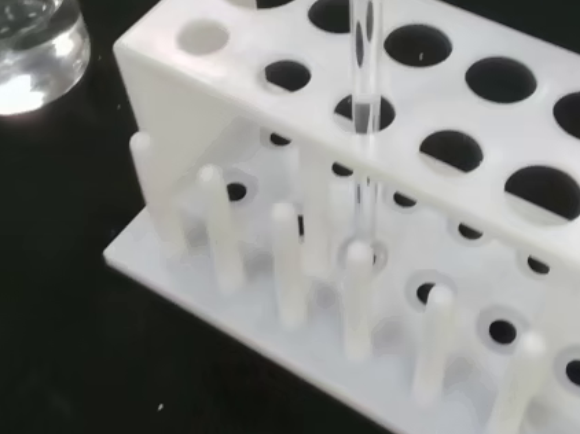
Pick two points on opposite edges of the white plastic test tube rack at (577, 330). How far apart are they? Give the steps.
Physical size ≈ 13.3 cm
Edge pixels: (387, 427), (539, 40)
Size in the image = √((539 − 387)² + (427 − 40)²) = 416 px
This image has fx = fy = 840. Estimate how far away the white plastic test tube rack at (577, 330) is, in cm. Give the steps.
Depth = focal length × physical size ÷ size in the image = 840 × 13.3 ÷ 416 = 26.9 cm
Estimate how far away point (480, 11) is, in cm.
40.0
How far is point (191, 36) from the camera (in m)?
0.267
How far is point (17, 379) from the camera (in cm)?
28.8
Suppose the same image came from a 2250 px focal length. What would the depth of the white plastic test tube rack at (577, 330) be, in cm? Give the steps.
Depth = focal length × physical size ÷ size in the image = 2250 × 13.3 ÷ 416 = 71.9 cm
